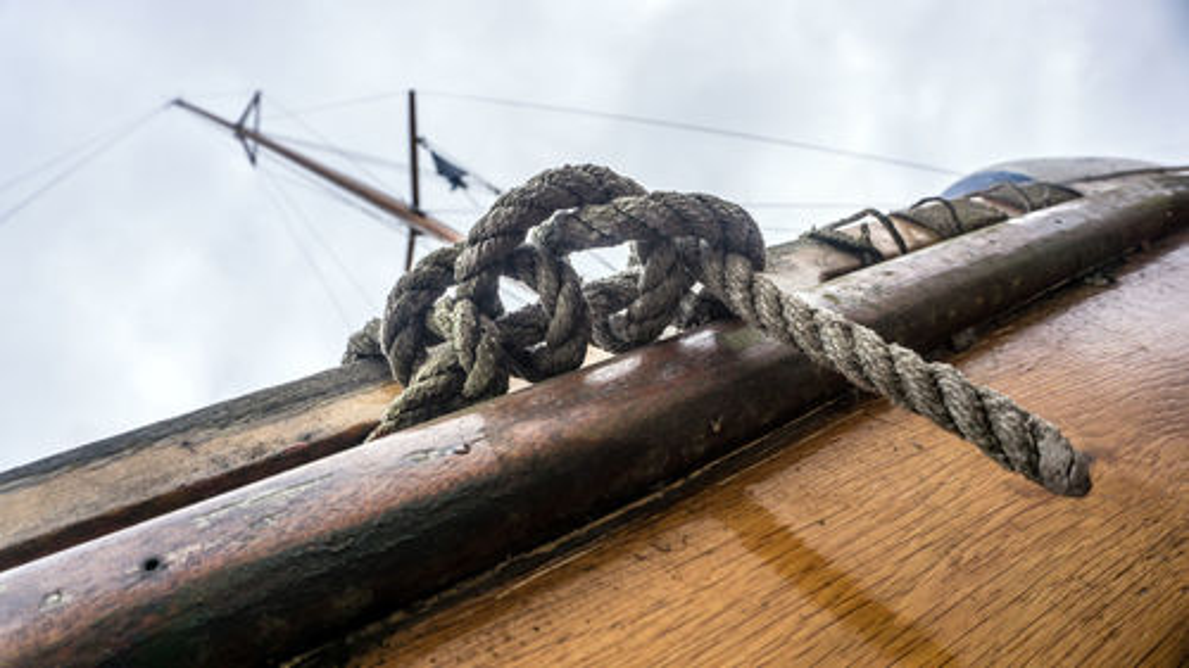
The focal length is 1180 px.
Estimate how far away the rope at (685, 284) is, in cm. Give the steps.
Edges: (343, 358), (1023, 409)
Real span ≈ 28.7 cm
Span in pixels = √((1023 − 343)² + (409 − 358)²) = 682 px
Distance from the camera = focal length × real span ÷ span in pixels = 1180 × 28.7 ÷ 682 = 49.7 cm
